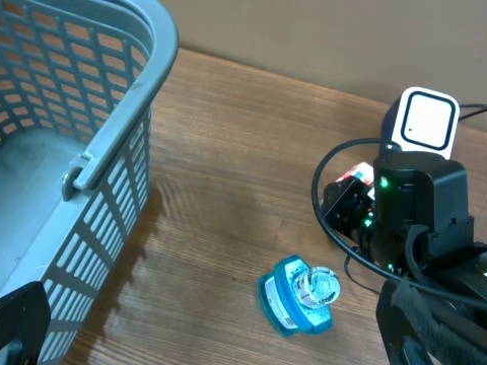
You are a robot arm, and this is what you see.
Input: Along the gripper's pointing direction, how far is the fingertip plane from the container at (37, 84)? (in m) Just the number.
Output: 0.342
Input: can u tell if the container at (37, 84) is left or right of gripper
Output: left
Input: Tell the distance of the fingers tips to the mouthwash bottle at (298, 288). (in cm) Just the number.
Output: 22.5
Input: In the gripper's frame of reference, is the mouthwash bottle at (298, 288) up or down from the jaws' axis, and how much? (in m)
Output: 0.145 down
